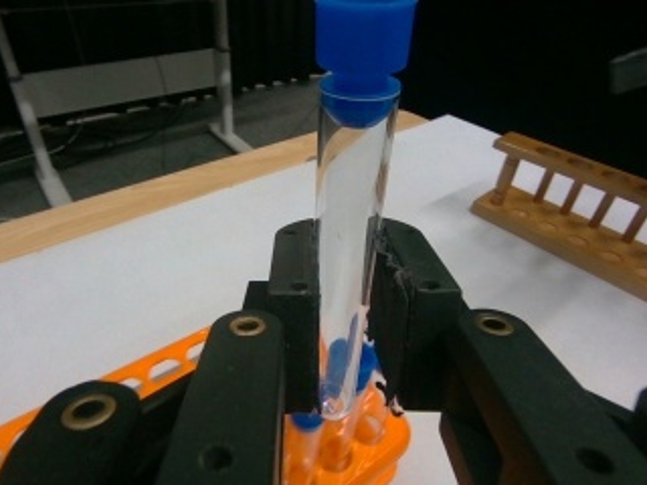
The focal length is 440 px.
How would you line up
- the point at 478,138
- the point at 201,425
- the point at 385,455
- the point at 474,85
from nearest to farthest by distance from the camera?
the point at 201,425 → the point at 385,455 → the point at 478,138 → the point at 474,85

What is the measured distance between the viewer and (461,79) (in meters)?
1.263

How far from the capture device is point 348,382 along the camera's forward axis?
10.7 centimetres

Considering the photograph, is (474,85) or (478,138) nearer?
(478,138)

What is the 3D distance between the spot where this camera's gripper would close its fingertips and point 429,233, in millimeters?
348

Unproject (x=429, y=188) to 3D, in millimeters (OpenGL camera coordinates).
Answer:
(123, 62, -517)

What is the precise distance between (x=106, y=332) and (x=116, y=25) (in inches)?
72.18

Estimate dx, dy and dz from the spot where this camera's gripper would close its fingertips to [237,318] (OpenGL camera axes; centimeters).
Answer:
(-1.9, -0.5, 4.1)

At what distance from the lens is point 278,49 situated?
7.862ft

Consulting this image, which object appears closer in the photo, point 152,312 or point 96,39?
point 152,312

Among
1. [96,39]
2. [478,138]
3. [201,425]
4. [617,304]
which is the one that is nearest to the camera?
[201,425]

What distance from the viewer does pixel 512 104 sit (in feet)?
3.760

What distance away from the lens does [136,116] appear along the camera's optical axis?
2.110 meters

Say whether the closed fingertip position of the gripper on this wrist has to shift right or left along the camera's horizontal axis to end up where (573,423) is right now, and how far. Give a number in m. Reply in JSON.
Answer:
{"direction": "right", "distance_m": 0.026}

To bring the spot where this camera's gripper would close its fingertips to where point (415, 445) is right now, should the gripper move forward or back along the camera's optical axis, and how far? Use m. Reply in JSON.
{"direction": "forward", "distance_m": 0.155}

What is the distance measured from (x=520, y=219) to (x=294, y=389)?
426mm

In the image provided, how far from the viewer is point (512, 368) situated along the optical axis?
6.3 cm

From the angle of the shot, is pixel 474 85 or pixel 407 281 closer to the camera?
pixel 407 281

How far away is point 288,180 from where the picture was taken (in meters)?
0.507

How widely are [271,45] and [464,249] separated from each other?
2243mm

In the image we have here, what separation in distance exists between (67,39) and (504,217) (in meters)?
1.818

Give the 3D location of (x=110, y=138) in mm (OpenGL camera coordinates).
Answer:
(-950, 463, -1906)

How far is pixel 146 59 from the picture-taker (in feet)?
5.360

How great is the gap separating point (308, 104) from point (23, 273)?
2.158m

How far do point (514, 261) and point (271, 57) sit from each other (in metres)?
2.278

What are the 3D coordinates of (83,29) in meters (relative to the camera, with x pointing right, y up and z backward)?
(-0.931, 0.829, -1.653)

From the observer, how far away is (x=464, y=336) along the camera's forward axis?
0.071m
